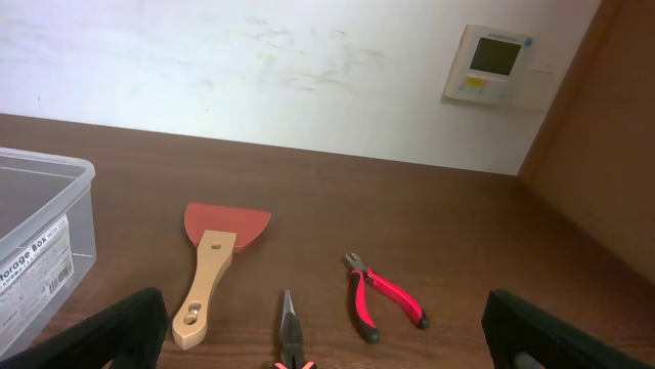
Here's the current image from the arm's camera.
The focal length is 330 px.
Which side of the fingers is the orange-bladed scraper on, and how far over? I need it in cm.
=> Left: 11.7 centimeters.
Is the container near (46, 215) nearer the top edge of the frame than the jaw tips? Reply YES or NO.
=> YES.
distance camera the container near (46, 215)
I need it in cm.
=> Approx. 22.1 centimeters.
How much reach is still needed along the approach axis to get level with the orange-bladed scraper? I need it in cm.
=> Approx. 24.6 centimeters.
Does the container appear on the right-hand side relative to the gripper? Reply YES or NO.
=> NO.
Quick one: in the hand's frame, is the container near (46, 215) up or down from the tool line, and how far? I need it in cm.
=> Down: 4.0 centimeters.
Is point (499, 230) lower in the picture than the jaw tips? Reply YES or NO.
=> NO.
